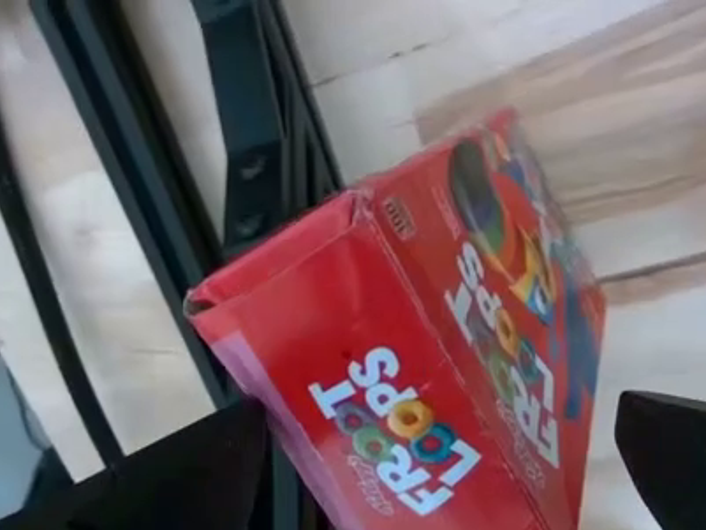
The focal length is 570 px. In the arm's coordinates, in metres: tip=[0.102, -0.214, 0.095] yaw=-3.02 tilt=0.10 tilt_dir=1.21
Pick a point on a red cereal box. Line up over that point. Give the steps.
Red cereal box: at (402, 323)
Spot straight below the gripper: (437, 421)
Error right in the image ≈ -0.006 m
Error up in the image ≈ 0.024 m
Image right, in the arm's axes = (cos(yaw), sin(yaw)) = (cos(-3.02), sin(-3.02)) = (-0.993, -0.121)
Image up, in the arm's axes = (-sin(yaw), cos(yaw)) = (0.121, -0.993)
Move = error right × image right + error up × image up = -0.006 × (-0.993, -0.121) + 0.024 × (0.121, -0.993) = (0.009, -0.023) m
New position = tip + move = (0.102, -0.214) + (0.009, -0.023) = (0.111, -0.237) m
Length of the move = √(0.009² + (-0.023)²) = 0.025 m
Lined up already (within 0.02 m)? 0.025 ≥ 0.02, so no
